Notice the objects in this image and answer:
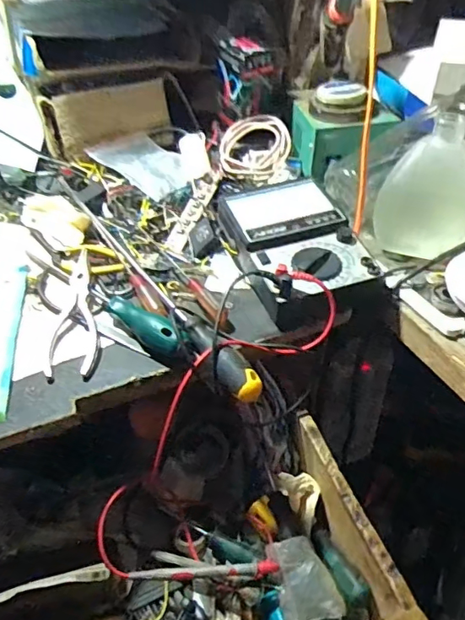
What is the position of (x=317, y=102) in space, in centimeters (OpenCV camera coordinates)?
(9.9, -24.0, 61.9)

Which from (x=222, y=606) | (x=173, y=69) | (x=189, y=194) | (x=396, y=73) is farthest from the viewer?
(x=396, y=73)

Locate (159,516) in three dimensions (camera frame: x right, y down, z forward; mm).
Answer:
(-75, 211, 513)

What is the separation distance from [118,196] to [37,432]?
1.066 ft

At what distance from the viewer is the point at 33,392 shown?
42.4 cm

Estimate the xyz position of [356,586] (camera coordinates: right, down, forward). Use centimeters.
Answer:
(10.3, 23.1, 42.1)

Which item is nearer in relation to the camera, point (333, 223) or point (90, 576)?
point (90, 576)

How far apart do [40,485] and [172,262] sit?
257 millimetres

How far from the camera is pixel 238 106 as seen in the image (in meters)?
0.66

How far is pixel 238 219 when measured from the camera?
1.738ft

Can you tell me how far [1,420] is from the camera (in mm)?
405

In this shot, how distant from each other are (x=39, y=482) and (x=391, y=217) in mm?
429

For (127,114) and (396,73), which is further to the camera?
(396,73)

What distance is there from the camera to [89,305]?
0.49 metres

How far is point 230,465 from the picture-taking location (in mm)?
547

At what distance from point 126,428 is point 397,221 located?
349mm

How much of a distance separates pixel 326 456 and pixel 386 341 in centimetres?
19.3

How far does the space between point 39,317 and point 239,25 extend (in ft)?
1.53

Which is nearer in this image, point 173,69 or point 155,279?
point 155,279

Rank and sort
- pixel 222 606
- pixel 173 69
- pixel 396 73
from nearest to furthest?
pixel 222 606, pixel 173 69, pixel 396 73

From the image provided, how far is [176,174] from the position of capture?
0.63 m

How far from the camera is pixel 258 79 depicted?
2.107 feet

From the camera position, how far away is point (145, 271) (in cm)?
52.4
